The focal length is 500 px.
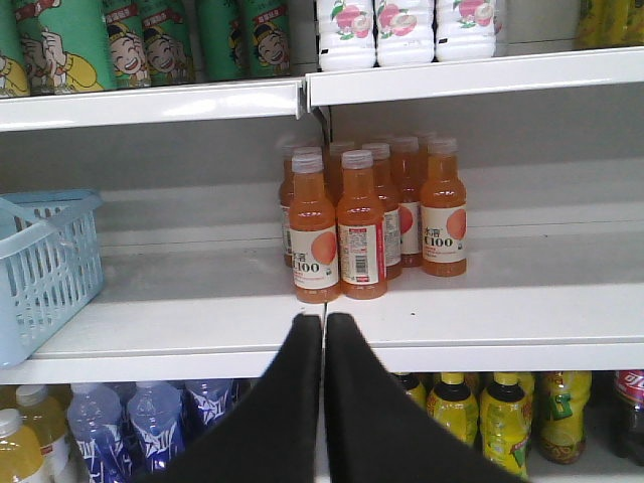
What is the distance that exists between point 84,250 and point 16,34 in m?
0.301

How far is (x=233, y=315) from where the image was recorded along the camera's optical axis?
662mm

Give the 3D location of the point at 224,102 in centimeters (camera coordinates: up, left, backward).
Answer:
(12.3, 9.5, -48.4)

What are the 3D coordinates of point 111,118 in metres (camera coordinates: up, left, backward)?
(0.109, 0.208, -0.492)

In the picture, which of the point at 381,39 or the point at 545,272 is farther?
the point at 545,272

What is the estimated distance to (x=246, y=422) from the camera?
2.87 inches

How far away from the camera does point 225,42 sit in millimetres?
744

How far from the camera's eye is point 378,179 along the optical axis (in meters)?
0.691

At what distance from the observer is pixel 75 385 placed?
0.695m

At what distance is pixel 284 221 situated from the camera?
30.83 inches

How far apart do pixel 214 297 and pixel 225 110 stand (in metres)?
0.323

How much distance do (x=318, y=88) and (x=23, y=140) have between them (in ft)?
2.195

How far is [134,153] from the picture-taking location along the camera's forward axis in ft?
2.881

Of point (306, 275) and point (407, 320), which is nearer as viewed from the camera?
point (407, 320)

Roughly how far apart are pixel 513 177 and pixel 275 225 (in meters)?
0.418

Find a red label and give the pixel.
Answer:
(631, 383)

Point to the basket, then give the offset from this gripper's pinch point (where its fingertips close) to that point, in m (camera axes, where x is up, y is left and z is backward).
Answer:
(49, 268), offset (-0.020, 0.346, -0.515)

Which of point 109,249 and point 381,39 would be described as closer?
point 381,39

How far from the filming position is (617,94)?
0.790 meters
